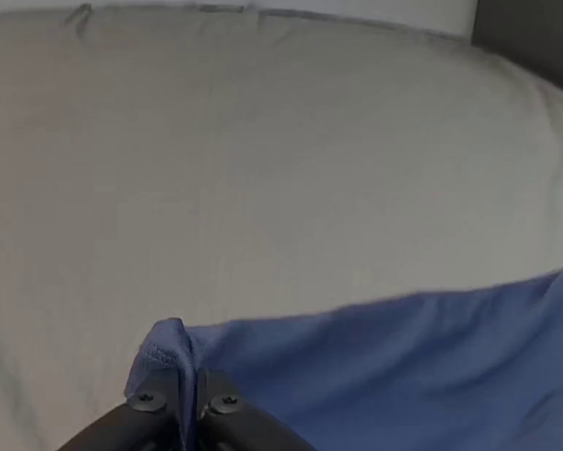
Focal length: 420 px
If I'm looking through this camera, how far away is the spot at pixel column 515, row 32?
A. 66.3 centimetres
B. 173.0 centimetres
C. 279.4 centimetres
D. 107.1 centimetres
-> D
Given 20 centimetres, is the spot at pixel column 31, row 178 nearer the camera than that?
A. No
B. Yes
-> A
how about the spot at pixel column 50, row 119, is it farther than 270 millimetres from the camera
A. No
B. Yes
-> B
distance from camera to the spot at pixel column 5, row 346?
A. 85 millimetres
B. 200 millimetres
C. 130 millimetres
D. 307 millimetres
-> B
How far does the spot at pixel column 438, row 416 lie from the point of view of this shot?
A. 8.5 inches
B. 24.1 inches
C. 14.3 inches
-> A
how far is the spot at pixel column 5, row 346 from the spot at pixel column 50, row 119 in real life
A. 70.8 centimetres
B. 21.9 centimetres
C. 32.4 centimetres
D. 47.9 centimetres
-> C
